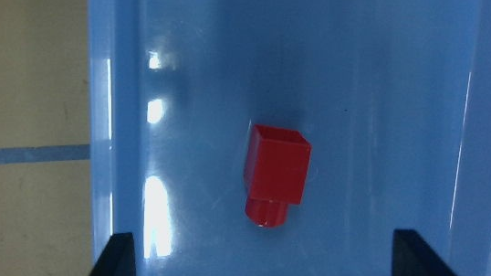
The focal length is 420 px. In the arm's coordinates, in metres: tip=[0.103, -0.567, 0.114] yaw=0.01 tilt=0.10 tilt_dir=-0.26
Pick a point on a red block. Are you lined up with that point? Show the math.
Red block: pixel (278, 153)
Where the gripper would land: (230, 151)
Error right in the image ≈ 0.025 m
Error up in the image ≈ 0.008 m
Image right, in the arm's axes = (cos(yaw), sin(yaw)) = (cos(0.01), sin(0.01)) = (1.000, 0.010)
Image up, in the arm's axes = (-sin(yaw), cos(yaw)) = (-0.010, 1.000)
Move = error right · image right + error up · image up = 0.025 · (1.000, 0.010) + 0.008 · (-0.010, 1.000) = (0.025, 0.008) m
Target = tip + move = (0.103, -0.567) + (0.025, 0.008) = (0.128, -0.559) m
Length of the move = √(0.025² + 0.008²) = 0.026 m
Lined up (within 0.02 m)? 0.026 ≥ 0.02, so no
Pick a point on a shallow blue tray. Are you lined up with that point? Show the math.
Shallow blue tray: pixel (336, 5)
Where the gripper would land: (230, 151)
Error right in the image ≈ 0.069 m
Error up in the image ≈ 0.093 m
Image right, in the arm's axes = (cos(yaw), sin(yaw)) = (cos(0.01), sin(0.01)) = (1.000, 0.010)
Image up, in the arm's axes = (-sin(yaw), cos(yaw)) = (-0.010, 1.000)
Move = error right · image right + error up · image up = 0.069 · (1.000, 0.010) + 0.093 · (-0.010, 1.000) = (0.068, 0.094) m
Target = tip + move = (0.103, -0.567) + (0.068, 0.094) = (0.171, -0.473) m
Length of the move = √(0.068² + 0.094²) = 0.116 m
Lined up (within 0.02 m)? 0.116 ≥ 0.02, so no
